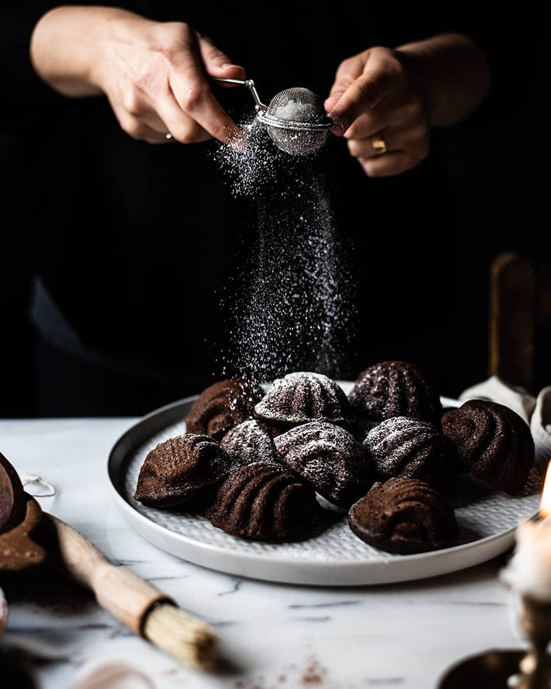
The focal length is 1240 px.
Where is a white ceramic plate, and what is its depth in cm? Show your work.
Location: (325, 548)
Edges: (115, 499), (507, 548)
Apparent size = sqrt((507 - 115)^2 + (548 - 499)^2) = 395 px
Real size ≈ 26.3 cm
Depth = focal length * real size / apparent size = 1240 * 26.3 / 395 = 82.6 cm
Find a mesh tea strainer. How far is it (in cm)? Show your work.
Location: (292, 118)
Edges: (217, 78), (325, 140)
Apparent size = sqrt((325 - 217)^2 + (140 - 78)^2) = 125 px
Real size ≈ 9.5 cm
Depth = focal length * real size / apparent size = 1240 * 9.5 / 125 = 94.2 cm
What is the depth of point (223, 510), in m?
0.84
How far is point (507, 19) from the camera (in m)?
1.30
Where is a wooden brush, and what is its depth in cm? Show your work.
Location: (135, 599)
Edges: (44, 517), (212, 660)
Apparent size = sqrt((212 - 44)^2 + (660 - 517)^2) = 221 px
Real size ≈ 13.2 cm
Depth = focal length * real size / apparent size = 1240 * 13.2 / 221 = 74.1 cm
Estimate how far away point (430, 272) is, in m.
1.32
